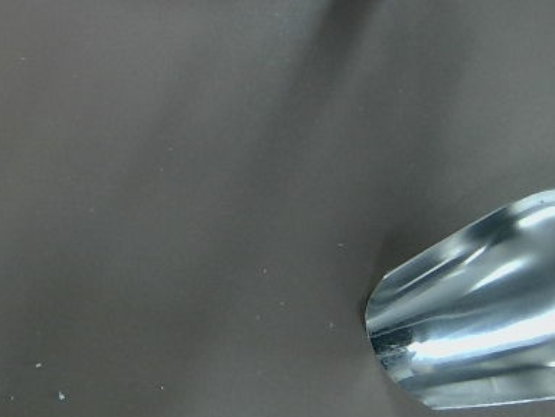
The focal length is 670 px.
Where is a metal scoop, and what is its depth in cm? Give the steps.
Position in the image: (518, 305)
Endpoints: (499, 210), (519, 402)
Size in the image = sqrt((519 - 499)**2 + (402 - 210)**2) = 193 px
Real size ~ 9.4 cm
Depth = focal length * real size / size in the image = 670 * 9.4 / 193 = 32.6 cm
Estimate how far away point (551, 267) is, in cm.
34.2
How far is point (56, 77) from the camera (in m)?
0.38
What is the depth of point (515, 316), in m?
0.34
